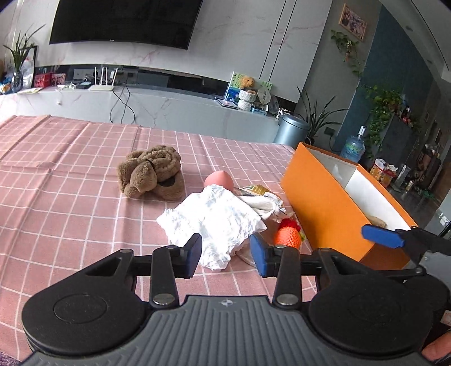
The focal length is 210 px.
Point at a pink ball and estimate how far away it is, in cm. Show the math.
Pixel: (221, 178)
Opposite edges: (206, 177), (233, 182)
Size in the image = √((233 − 206)² + (182 − 177)²) = 27 px
Actual size ≈ 4.8 cm
Distance from the camera = focal length × actual size ÷ size in the image = 210 × 4.8 ÷ 27 = 37.3 cm
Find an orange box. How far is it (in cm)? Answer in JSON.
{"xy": [329, 192], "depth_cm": 32.7}
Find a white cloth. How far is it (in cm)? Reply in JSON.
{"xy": [215, 214], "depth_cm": 28.5}
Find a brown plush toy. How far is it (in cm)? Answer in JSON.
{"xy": [154, 169], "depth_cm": 33.9}
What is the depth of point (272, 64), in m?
1.677
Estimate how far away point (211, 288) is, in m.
0.233
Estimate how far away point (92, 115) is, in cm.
129.1
